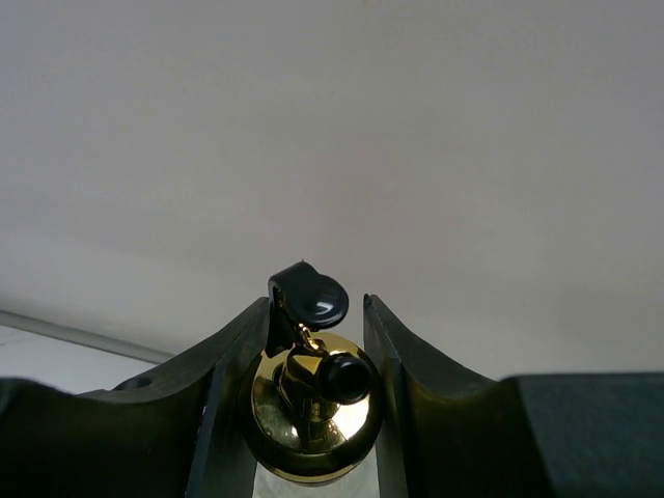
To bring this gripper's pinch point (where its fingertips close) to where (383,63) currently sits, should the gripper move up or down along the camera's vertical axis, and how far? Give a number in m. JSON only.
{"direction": "up", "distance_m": 0.147}

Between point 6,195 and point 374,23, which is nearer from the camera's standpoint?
point 374,23

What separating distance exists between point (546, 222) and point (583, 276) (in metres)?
0.07

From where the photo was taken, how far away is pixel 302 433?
0.316 ft

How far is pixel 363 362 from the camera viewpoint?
0.323 ft

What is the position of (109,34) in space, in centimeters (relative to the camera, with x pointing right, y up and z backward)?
(-17.2, 16.6, -31.0)

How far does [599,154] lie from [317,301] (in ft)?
0.88

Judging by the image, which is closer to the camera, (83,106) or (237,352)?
(237,352)

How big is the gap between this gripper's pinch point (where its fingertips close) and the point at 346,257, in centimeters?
26.1

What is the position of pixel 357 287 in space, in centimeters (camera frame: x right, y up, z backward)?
(2.5, -3.8, -43.6)

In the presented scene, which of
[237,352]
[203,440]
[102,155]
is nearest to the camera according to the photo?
[203,440]

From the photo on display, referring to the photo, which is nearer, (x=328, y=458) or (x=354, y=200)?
(x=328, y=458)

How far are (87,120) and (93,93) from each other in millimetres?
32

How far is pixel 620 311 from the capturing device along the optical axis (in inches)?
14.82

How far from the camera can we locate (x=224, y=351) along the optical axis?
93mm

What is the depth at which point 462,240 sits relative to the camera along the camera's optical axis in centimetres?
36.2

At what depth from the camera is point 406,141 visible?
0.31 m

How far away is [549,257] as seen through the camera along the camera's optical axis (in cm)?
35.3

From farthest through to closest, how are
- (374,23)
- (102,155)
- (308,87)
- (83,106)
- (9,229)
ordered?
(9,229) → (102,155) → (83,106) → (308,87) → (374,23)

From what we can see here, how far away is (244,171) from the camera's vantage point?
366 millimetres

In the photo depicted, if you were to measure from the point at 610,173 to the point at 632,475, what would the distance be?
0.33 metres

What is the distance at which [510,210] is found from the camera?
0.33m

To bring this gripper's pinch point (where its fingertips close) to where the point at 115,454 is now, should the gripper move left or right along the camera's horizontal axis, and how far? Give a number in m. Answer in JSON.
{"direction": "left", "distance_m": 0.020}

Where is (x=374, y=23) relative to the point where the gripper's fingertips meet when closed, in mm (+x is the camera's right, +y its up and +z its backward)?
(31, 167, -115)

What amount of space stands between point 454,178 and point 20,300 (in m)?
0.70

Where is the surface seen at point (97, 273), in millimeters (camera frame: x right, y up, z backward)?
(-315, -28, -541)

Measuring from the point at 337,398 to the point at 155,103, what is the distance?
0.33m
